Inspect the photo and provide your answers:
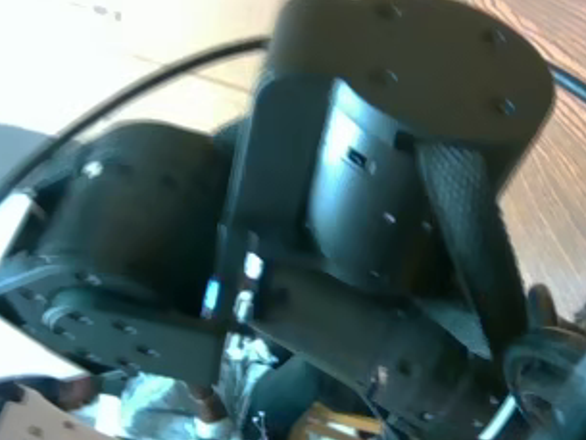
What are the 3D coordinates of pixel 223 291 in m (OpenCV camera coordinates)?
(-0.021, 0.022, 0.189)

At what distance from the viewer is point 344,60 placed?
138 mm

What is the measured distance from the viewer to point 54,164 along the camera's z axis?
0.221 meters

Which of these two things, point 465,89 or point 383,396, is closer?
point 465,89

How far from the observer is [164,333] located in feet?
0.591

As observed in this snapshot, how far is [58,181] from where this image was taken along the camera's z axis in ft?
0.686

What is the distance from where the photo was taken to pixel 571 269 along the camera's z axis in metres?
0.380

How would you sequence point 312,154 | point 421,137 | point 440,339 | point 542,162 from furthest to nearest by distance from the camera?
point 542,162, point 440,339, point 312,154, point 421,137

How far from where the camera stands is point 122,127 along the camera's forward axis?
0.211m

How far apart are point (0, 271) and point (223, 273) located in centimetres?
7.0

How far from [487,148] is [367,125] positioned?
0.025 meters

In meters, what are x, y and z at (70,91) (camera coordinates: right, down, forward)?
(-0.374, -0.215, 1.067)

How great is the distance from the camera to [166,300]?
0.595 ft

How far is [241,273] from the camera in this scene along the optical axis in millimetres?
185

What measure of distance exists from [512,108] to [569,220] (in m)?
0.293

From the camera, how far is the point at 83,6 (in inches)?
38.84

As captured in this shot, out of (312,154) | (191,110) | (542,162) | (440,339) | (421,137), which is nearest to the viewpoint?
(421,137)

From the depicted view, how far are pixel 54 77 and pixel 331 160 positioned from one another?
1026 mm

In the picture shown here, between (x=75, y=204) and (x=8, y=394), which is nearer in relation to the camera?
(x=75, y=204)

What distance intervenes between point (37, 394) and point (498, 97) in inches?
14.04

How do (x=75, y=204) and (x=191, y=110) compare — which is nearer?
(x=75, y=204)

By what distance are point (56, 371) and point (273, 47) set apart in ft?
0.474

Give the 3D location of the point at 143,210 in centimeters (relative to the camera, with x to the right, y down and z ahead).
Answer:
(-4.5, -0.3, 18.9)
